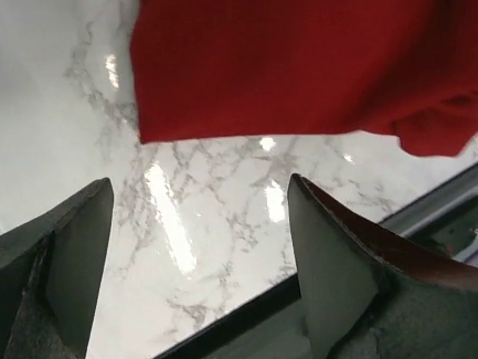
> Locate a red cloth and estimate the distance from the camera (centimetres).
(318, 12), 16.3cm
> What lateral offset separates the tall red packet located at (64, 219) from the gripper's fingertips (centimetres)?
not in view
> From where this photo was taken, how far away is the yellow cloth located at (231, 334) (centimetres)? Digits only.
yellow cloth not found
